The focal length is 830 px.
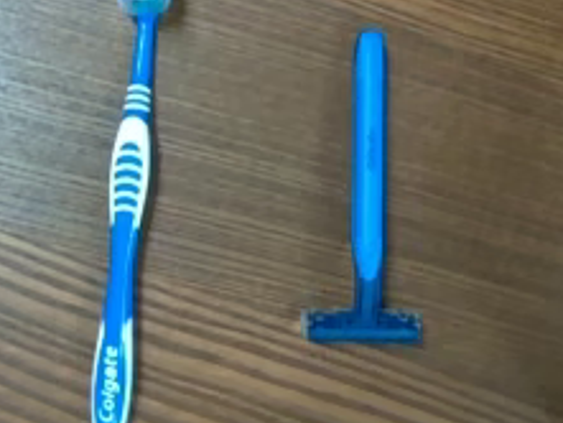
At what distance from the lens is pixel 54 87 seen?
0.299m

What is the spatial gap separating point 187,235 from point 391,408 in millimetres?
98

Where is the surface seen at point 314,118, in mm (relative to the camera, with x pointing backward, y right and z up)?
(-307, 12, 35)

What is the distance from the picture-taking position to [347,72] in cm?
30.8

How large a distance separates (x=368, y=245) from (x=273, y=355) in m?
0.053

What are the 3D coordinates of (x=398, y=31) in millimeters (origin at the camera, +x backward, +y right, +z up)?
(-310, 45, 68)

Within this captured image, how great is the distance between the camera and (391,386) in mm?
307

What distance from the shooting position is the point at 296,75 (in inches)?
12.06

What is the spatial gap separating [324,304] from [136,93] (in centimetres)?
10.2

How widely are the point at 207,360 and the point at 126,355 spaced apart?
0.096ft

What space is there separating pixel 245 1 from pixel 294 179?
0.226 ft

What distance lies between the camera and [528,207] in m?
0.313

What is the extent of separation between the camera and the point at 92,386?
0.291 metres

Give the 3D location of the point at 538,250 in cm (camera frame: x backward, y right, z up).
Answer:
(-31.3, 9.8, -1.5)

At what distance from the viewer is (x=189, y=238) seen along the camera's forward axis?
0.302 m

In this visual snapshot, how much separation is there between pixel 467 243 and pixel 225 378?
0.102 meters

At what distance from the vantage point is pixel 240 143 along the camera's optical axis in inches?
11.97

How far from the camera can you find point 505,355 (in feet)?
1.021
